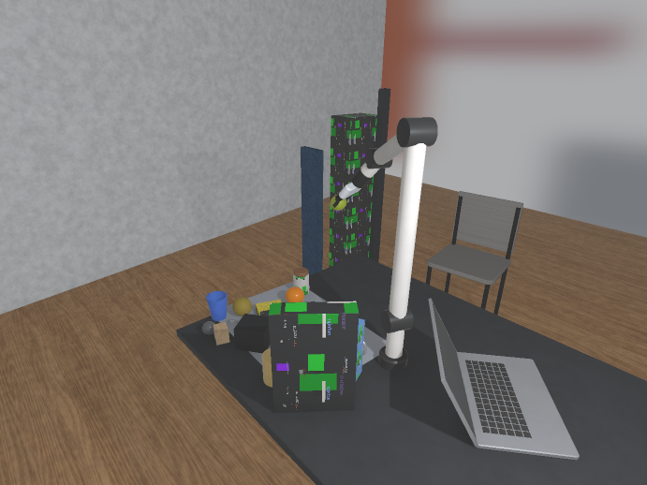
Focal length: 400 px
Q: which is nearer, the surface at (347, 166) or the block at (221, 333)
A: The block at (221, 333)
Q: How far is the ball at (242, 306) to the jar at (301, 279)?
A: 0.25 m
Q: Between the cup at (217, 304) and the surface at (455, 373), which is nearer the lens?
A: The surface at (455, 373)
Q: From the camera's point of view, which is nearer: the ball at (242, 306) or the surface at (451, 257)?
A: The ball at (242, 306)
